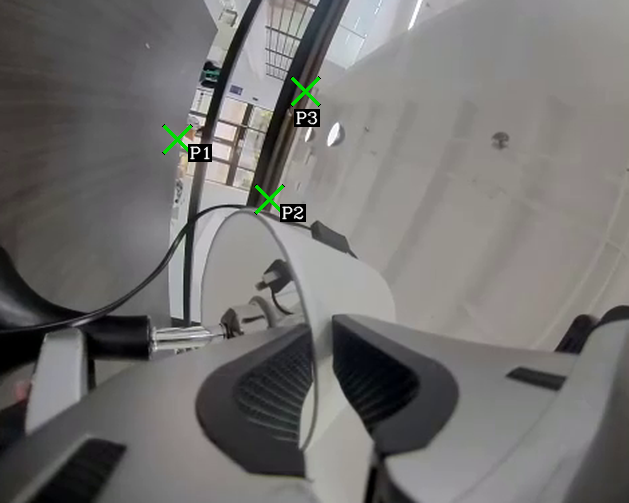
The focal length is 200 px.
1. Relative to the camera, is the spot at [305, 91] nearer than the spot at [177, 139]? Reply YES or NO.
NO.
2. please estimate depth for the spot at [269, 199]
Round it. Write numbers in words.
Sixty-two centimetres.
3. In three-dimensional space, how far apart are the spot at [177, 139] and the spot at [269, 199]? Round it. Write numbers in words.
Thirty-two centimetres.
